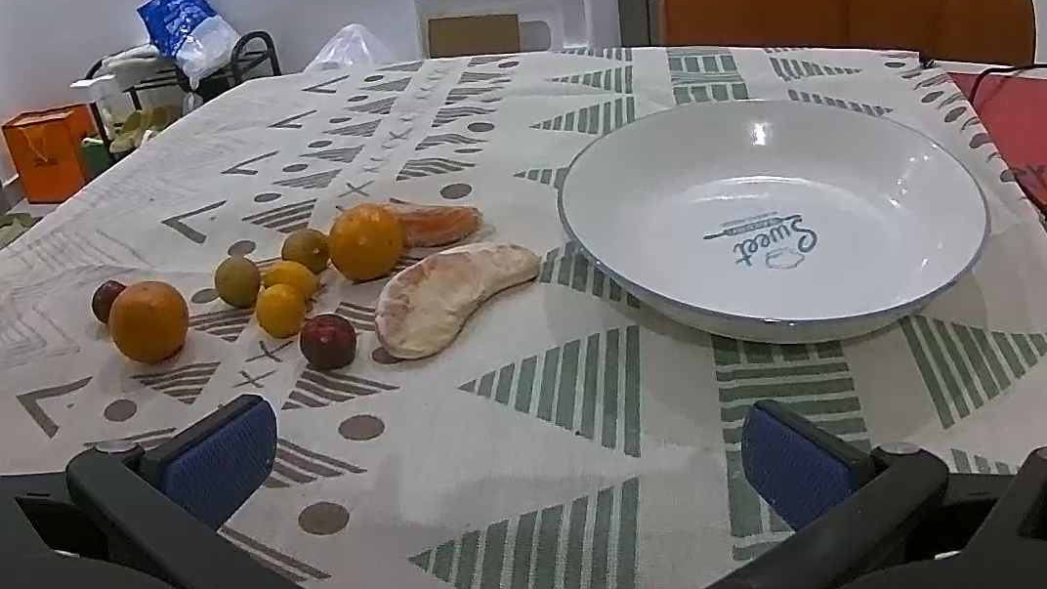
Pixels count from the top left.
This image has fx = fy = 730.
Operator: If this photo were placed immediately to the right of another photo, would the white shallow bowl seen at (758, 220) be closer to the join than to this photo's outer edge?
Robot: no
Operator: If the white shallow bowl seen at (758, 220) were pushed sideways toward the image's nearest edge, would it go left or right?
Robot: right
